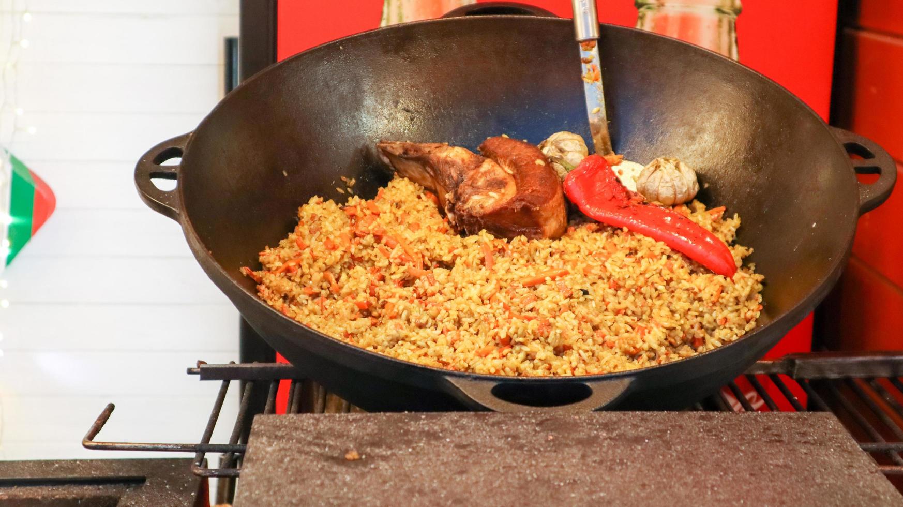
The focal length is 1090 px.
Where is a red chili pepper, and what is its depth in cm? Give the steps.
Location: (643, 216)
Opposite edges: (569, 175), (735, 267)
Size in pixels = sqrt((735 - 569)**2 + (267 - 175)**2) = 190 px
Physical size ~ 17.7 cm
Distance from the camera = focal length * physical size / size in pixels = 1090 * 17.7 / 190 = 101.5 cm
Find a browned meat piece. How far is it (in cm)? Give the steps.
Location: (486, 185)
Opposite edges: (378, 149), (566, 210)
Size in pixels = sqrt((566 - 378)**2 + (210 - 149)**2) = 198 px
Physical size ~ 18.3 cm
Distance from the camera = focal length * physical size / size in pixels = 1090 * 18.3 / 198 = 100.7 cm
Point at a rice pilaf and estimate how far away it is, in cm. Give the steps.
Location: (501, 290)
Opposite edges: (249, 272), (757, 312)
Size in pixels = sqrt((757 - 249)**2 + (312 - 272)**2) = 510 px
Physical size ~ 43.9 cm
Distance from the camera = focal length * physical size / size in pixels = 1090 * 43.9 / 510 = 93.8 cm
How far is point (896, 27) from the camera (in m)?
1.160
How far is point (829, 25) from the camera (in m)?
1.258
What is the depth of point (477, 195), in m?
1.004
